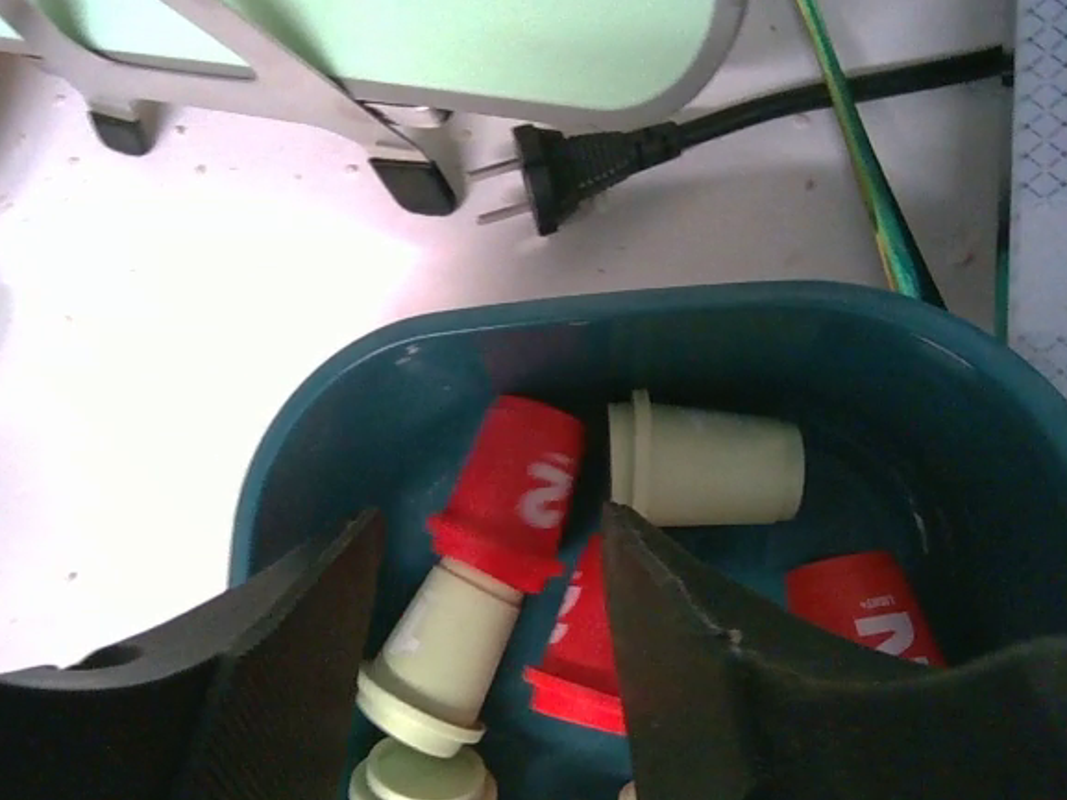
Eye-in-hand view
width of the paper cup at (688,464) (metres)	0.03
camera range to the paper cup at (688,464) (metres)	0.16
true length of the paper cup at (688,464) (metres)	0.04
